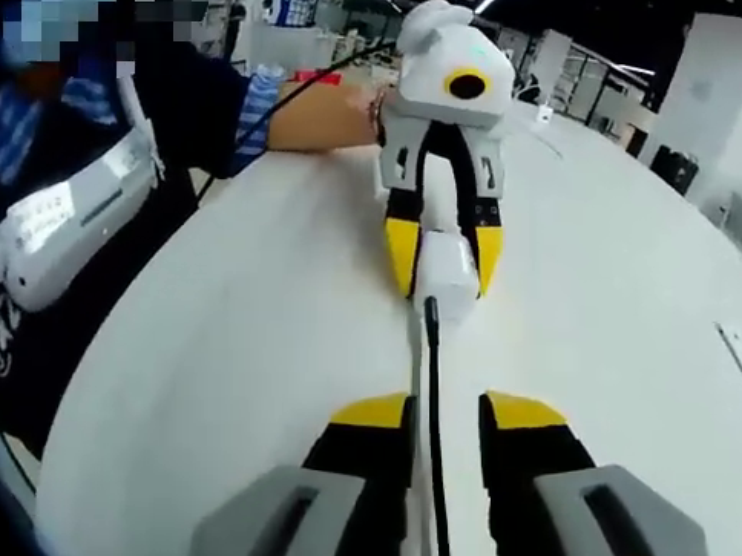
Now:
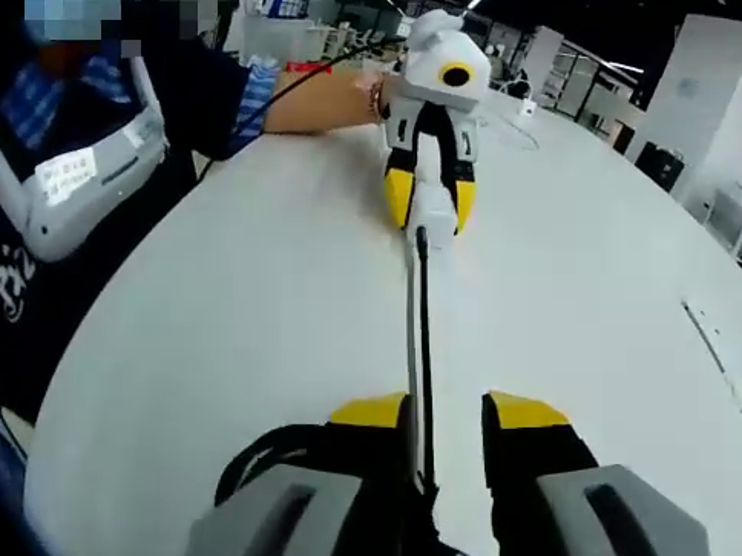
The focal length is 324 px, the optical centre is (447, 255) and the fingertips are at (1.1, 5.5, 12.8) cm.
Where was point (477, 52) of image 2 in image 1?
[494, 53]
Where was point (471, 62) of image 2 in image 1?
[486, 66]
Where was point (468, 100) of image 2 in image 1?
[486, 115]
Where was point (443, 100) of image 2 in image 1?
[454, 117]
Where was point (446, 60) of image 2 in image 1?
[453, 65]
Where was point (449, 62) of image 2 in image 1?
[457, 67]
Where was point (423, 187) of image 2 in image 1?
[433, 238]
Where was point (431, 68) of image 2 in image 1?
[433, 76]
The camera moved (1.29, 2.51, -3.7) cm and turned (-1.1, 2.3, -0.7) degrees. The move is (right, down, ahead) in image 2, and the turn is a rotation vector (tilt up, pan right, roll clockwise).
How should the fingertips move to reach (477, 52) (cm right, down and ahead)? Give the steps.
Same point in image 1: (494, 53)
Lens distortion: too large to triangulate
Depth ≈ 25.1 cm
Right of the camera ≈ 2.7 cm
Down from the camera ≈ -18.4 cm
From the fingertips = (right, down, depth) − fingertips = (2.7, -18.4, 25.1) − (1.1, 5.5, 12.8) = (1.6, -23.9, 12.3) cm
Would closing now pinch that exact spot? no
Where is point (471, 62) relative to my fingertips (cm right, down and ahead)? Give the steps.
Same point in image 1: (486, 66)
Lens distortion: too large to triangulate
Depth ≈ 25.0 cm
Right of the camera ≈ 2.1 cm
Down from the camera ≈ -17.2 cm
From the fingertips = (right, down, depth) − fingertips = (2.1, -17.2, 25.0) − (1.1, 5.5, 12.8) = (1.0, -22.7, 12.2) cm
Would closing now pinch that exact spot? no
